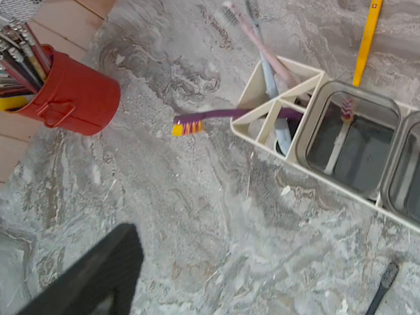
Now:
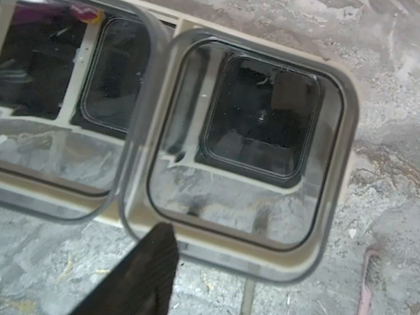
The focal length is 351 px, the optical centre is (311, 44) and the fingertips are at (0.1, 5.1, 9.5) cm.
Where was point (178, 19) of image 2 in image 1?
[408, 108]
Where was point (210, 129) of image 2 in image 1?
[410, 199]
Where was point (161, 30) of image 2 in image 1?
[401, 110]
